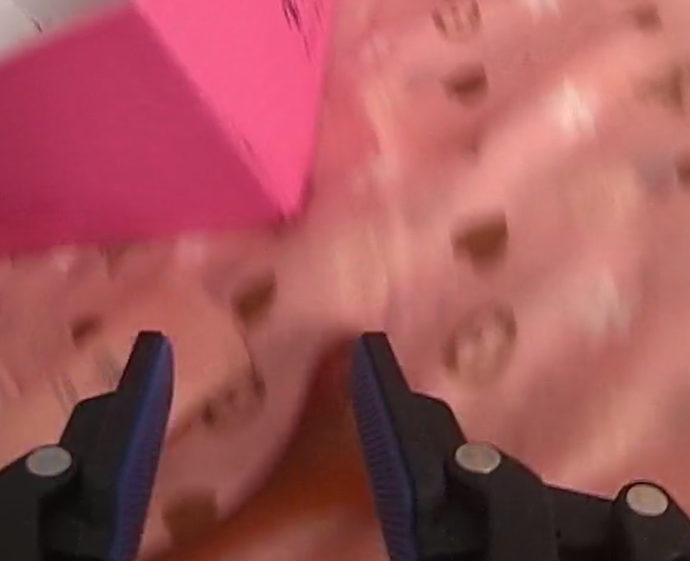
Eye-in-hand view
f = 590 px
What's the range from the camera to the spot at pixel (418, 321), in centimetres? 17.3 cm
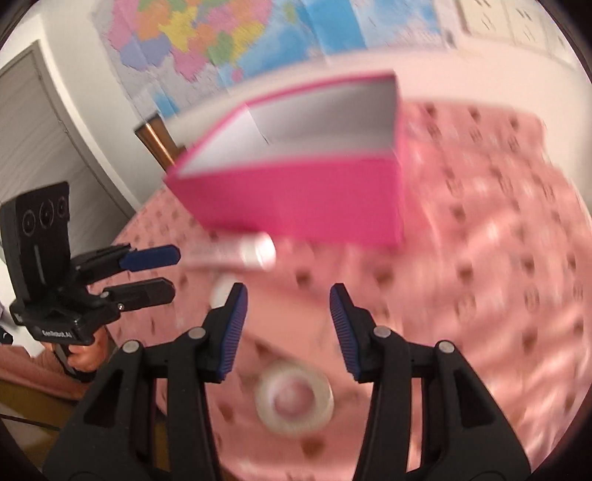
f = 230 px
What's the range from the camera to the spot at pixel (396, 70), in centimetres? 27.1 cm
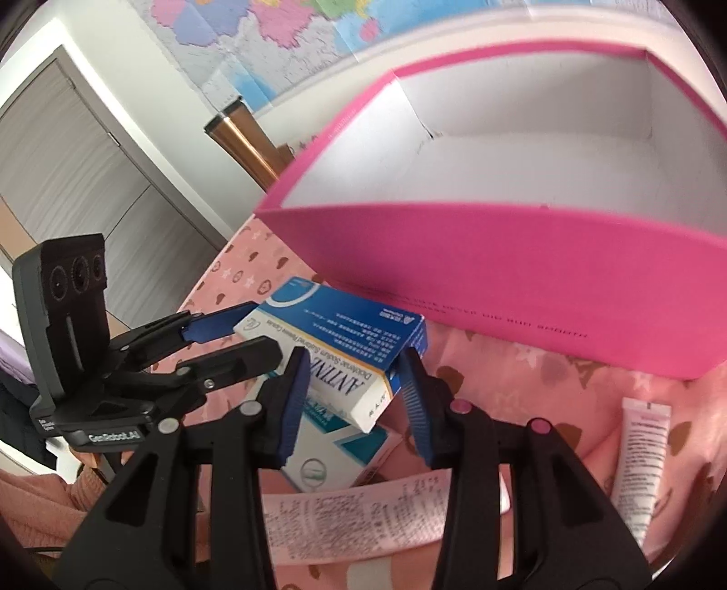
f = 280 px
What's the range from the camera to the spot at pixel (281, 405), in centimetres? 7.9 cm
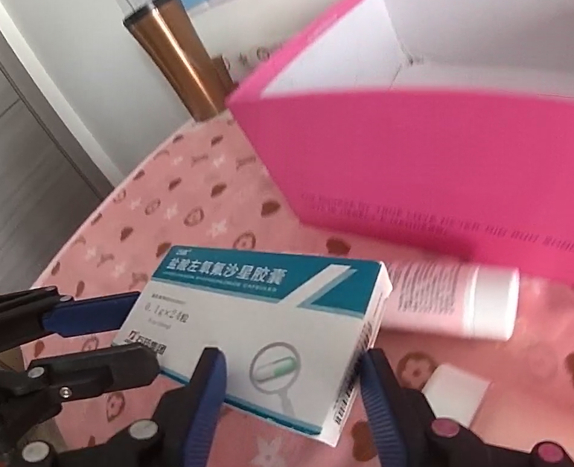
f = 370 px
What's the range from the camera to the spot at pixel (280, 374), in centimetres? 11.5 cm
